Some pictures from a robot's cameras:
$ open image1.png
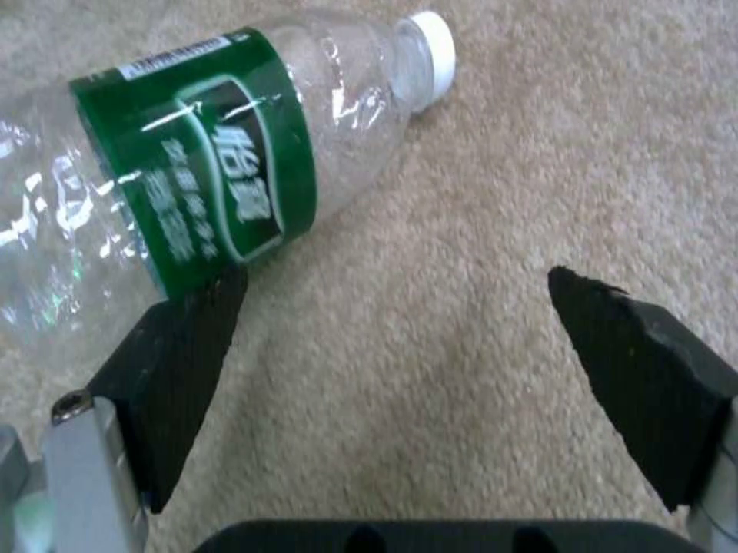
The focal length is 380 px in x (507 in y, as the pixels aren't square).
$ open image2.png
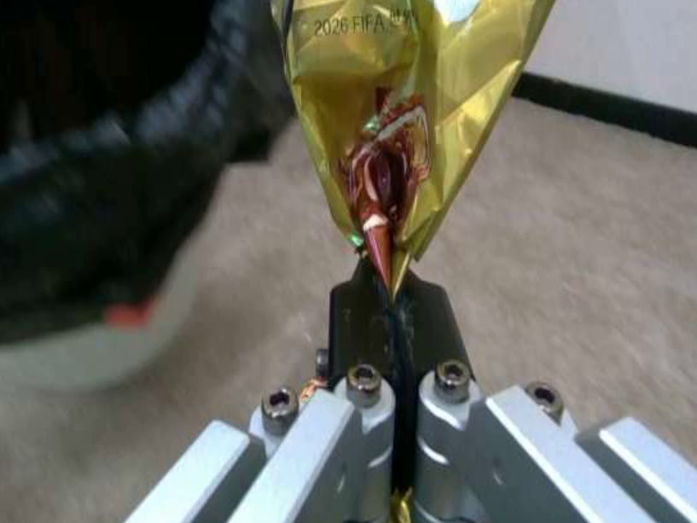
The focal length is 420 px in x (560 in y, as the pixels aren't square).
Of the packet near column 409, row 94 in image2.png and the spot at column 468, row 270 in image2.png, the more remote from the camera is the spot at column 468, row 270 in image2.png.
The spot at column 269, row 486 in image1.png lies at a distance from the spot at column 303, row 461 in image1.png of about 13 millimetres.
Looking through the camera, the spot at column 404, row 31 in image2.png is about 119 millimetres away.
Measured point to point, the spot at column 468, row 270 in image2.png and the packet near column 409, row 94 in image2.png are 464 millimetres apart.
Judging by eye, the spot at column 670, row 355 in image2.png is 462 millimetres from the camera.
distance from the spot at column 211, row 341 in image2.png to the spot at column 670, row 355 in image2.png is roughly 514 millimetres
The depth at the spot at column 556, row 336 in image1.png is 158 millimetres.
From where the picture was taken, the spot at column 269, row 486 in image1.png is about 131 millimetres away.
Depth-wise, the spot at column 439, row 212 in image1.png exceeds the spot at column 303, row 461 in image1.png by 43 millimetres.
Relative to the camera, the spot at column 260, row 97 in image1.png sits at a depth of 112 millimetres.
